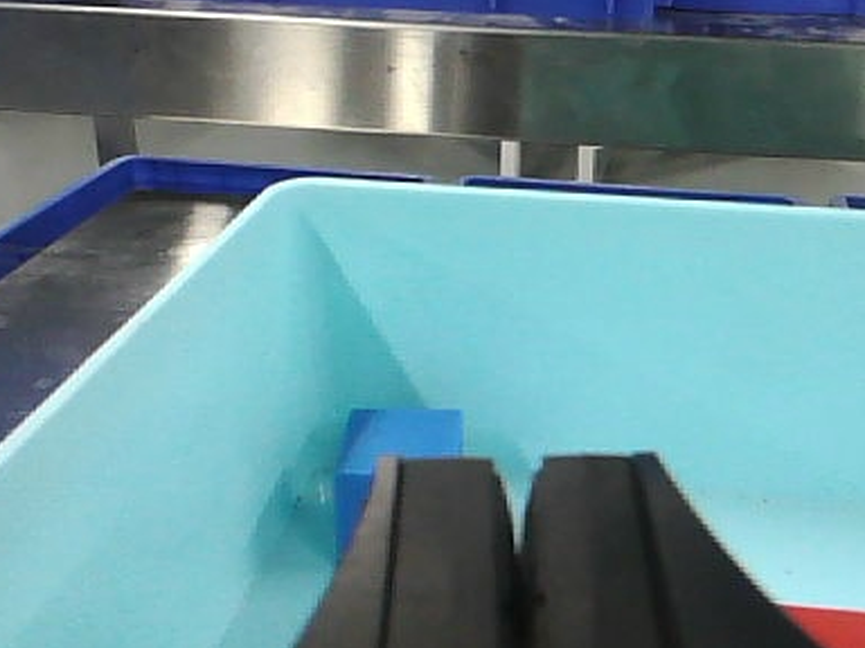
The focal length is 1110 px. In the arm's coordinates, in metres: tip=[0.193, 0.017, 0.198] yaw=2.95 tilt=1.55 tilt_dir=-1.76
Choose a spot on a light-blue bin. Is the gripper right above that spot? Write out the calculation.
Light-blue bin: at (134, 471)
Spot straight below the gripper: (515, 504)
Gap right in the picture ≈ -0.087 m
Gap up in the picture ≈ 0.118 m
Picture right, in the arm's axes = (cos(yaw), sin(yaw)) = (cos(2.95), sin(2.95)) = (-0.982, 0.190)
Picture up, in the arm's axes = (-sin(yaw), cos(yaw)) = (-0.190, -0.982)
Move = gap right × picture right + gap up × picture up = -0.087 × (-0.982, 0.190) + 0.118 × (-0.190, -0.982) = (0.063, -0.132) m
New position = tip + move = (0.193, 0.017) + (0.063, -0.132) = (0.256, -0.115) m
Length of the move = √(0.063² + (-0.132)²) = 0.146 m
Lined up (within 0.02 m)? 0.146 ≥ 0.02, so no
